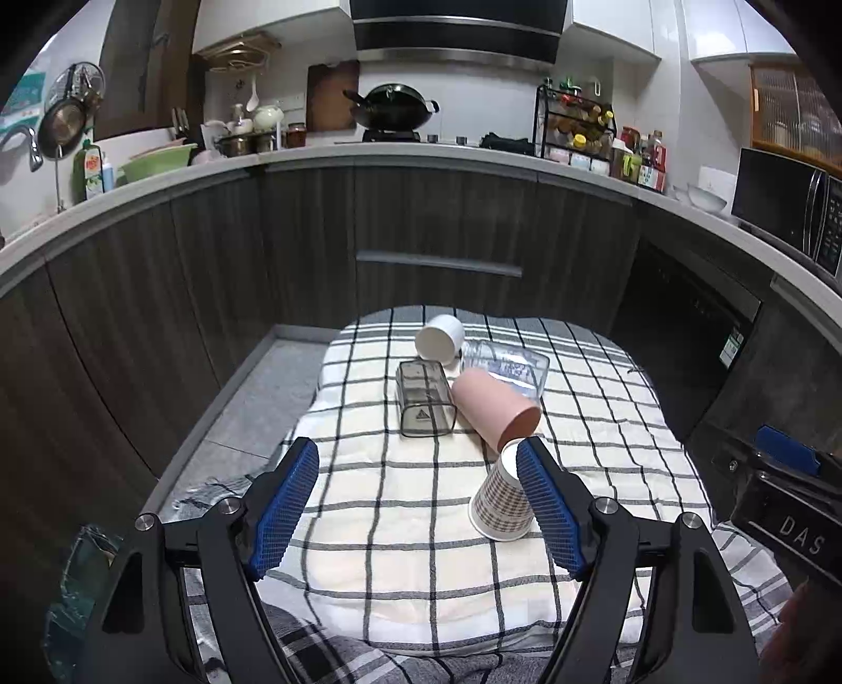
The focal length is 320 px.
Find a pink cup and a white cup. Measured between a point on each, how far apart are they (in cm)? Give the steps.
Pink cup: pixel (495, 408), depth ≈ 36.1 cm
White cup: pixel (440, 337), depth ≈ 49.2 cm
Gap in the image plane ≈ 10.4 cm
Depth gap = 49.2 - 36.1 = 13.1 cm
Distance = sqrt(gap in the image plane^2 + depth gap^2) = sqrt(10.4^2 + 13.1^2) = 16.7 cm
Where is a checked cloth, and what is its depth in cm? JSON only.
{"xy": [395, 505], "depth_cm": 31.7}
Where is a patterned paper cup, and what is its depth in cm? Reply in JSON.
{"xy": [499, 504], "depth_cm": 26.7}
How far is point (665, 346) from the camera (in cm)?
74.6
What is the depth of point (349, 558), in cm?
26.2
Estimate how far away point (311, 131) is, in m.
1.291
